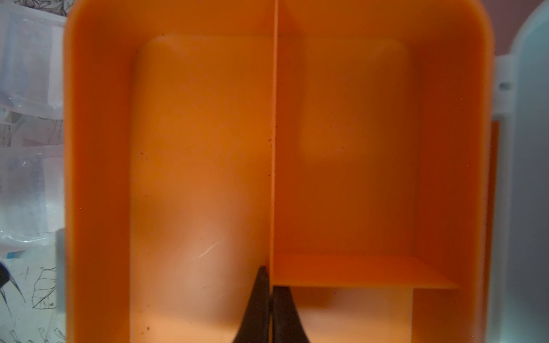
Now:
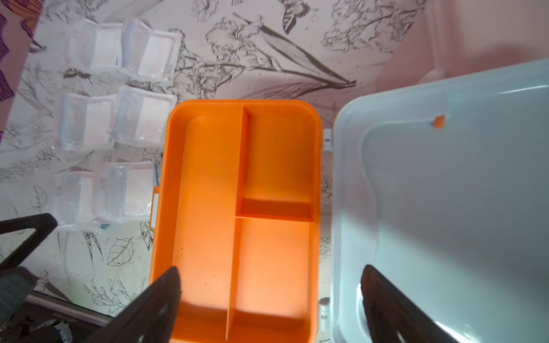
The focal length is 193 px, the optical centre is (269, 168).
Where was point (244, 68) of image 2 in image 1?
out of view
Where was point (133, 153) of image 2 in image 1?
[50, 131]
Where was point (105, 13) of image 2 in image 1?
out of view
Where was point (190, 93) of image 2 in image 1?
hidden
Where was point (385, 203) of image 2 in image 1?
out of view
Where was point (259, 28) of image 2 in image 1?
out of view
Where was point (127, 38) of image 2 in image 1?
out of view
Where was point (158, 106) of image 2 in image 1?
hidden
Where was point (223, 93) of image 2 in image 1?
hidden
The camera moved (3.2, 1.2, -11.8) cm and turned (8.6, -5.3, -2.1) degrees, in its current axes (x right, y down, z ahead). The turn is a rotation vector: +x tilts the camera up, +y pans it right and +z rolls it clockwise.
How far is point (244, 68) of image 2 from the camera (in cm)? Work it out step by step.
Match in image 1: out of view, so can't triangulate
Depth by eye ≈ 34.3 cm
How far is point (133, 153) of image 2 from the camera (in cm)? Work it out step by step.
Match in image 1: (50, 131)
Lens distortion: small
Without the rotation = (50, 131) rotated by (-8.6, 5.3, 2.1) degrees = (91, 156)
Parallax in x = 91 − 133 = -42 px
Pixels from centre = 91 − 269 = -178 px
Depth = (focal length × move right − pixels from centre × move ahead) ÷ parallax = (193 × 3.2 − (-178) × (-11.8)) ÷ (-42) = (617.6 − 2100.4) ÷ (-42) = -1482.8 ÷ (-42) = 35.3 cm
